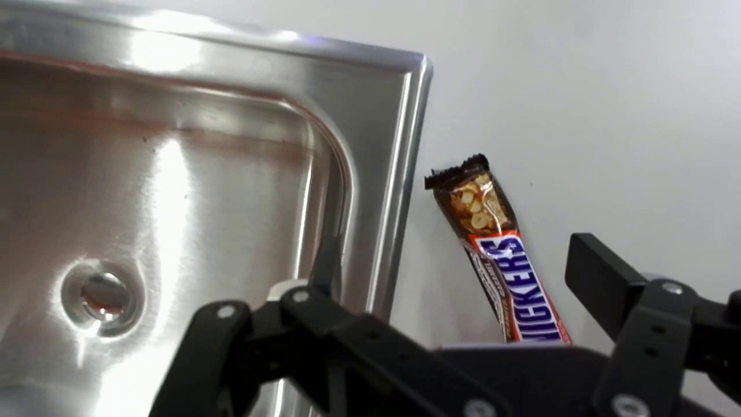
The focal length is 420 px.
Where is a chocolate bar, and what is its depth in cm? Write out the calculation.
Position in the image: (466, 190)
Edges: (475, 270), (523, 245)
Span in the image = √((523 − 475)² + (270 − 245)²) = 54 px
Physical span ≈ 2.8 cm
Depth = focal length × physical span ÷ span in the image = 420 × 2.8 ÷ 54 = 21.8 cm
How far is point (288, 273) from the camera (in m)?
0.345
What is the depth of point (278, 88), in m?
0.222
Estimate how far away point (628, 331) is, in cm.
8.9
